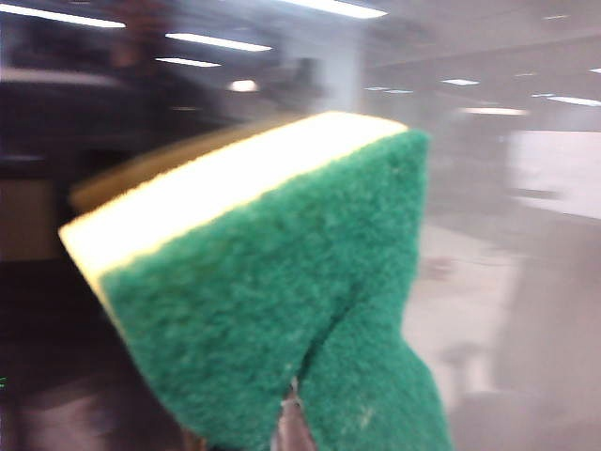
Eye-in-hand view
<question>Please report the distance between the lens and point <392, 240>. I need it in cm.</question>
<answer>The depth is 8.9 centimeters.</answer>
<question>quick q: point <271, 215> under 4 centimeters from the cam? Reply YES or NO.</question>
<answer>NO</answer>
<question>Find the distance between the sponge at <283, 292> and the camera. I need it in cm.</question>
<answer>About 7.8 centimeters from the camera.</answer>
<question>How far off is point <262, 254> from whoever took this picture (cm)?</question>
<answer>Roughly 7.5 centimeters.</answer>
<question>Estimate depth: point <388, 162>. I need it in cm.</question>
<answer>The depth is 8.6 centimeters.</answer>
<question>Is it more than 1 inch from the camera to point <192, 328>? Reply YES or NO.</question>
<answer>YES</answer>
